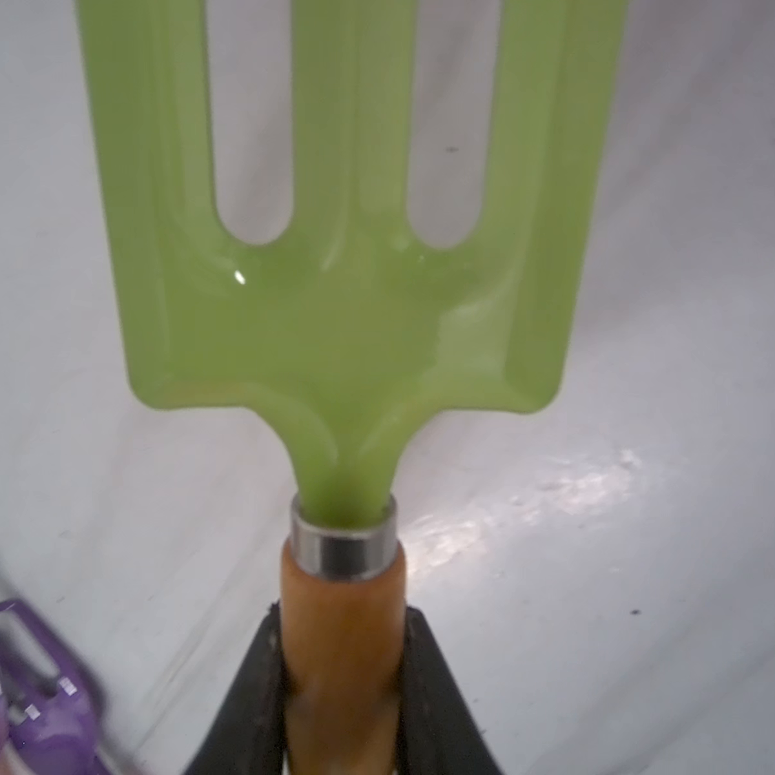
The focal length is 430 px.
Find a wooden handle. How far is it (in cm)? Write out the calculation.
Pixel: (341, 620)
Endpoints: (284, 659), (400, 661)
Span in pixels = sqrt((400 - 284)^2 + (661 - 659)^2) = 116 px
True span: about 1.9 cm
Depth = focal length * true span / span in pixels = 430 * 1.9 / 116 = 7.0 cm
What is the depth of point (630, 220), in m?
0.098
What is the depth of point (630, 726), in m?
0.136
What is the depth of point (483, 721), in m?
0.149
